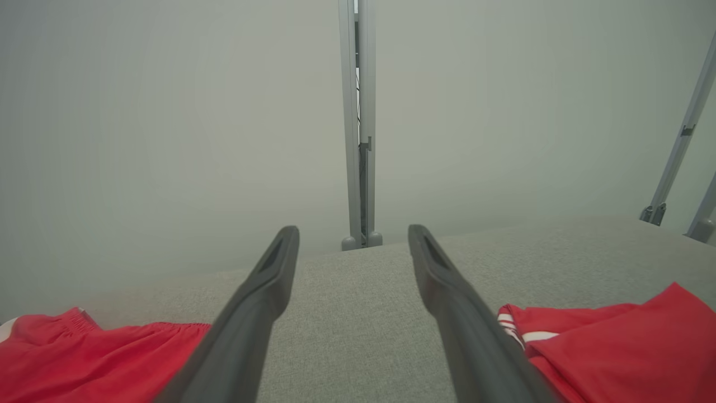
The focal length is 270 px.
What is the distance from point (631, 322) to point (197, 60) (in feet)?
2.428

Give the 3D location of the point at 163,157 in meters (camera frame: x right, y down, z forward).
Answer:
(-0.420, -0.123, 0.581)

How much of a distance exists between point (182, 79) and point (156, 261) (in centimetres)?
43.6

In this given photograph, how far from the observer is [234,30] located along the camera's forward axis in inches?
20.34

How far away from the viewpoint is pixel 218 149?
1.954 ft

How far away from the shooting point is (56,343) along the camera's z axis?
230mm

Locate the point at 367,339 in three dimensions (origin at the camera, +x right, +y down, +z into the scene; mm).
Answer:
(8, 126, 275)

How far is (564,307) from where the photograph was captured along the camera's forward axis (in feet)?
0.986

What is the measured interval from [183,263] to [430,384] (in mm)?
681

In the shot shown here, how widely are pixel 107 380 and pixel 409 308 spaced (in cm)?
28.6

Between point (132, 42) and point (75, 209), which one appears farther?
point (75, 209)

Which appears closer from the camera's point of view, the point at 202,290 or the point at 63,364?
the point at 63,364

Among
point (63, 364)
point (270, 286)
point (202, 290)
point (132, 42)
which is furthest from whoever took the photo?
point (132, 42)

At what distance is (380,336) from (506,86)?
2.214ft

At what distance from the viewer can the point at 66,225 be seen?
0.596 meters

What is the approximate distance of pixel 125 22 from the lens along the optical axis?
476 mm

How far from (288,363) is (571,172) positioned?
0.914 metres

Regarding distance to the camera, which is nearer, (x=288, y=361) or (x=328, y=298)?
(x=288, y=361)

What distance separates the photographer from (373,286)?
353mm

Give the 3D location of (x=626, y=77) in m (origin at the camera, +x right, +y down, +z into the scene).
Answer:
(0.717, -0.368, 0.701)

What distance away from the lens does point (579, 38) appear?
645 millimetres

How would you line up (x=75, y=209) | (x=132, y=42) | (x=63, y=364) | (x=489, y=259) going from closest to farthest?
1. (x=63, y=364)
2. (x=489, y=259)
3. (x=132, y=42)
4. (x=75, y=209)

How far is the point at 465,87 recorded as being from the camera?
649 mm
